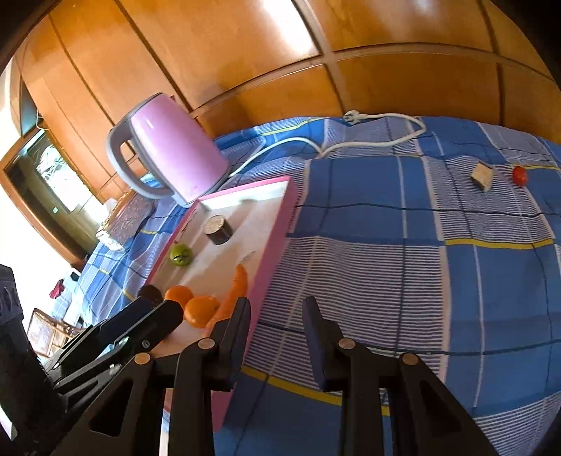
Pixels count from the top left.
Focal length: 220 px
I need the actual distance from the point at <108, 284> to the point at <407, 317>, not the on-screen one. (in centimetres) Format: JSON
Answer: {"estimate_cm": 58.7}
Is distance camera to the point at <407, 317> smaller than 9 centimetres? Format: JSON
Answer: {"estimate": false}
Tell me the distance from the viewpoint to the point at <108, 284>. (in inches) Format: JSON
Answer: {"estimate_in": 16.2}
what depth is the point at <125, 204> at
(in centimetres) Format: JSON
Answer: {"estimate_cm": 47.3}
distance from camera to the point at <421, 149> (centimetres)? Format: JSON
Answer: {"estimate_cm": 24.5}
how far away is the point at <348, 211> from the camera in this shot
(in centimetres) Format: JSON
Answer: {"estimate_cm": 23.7}
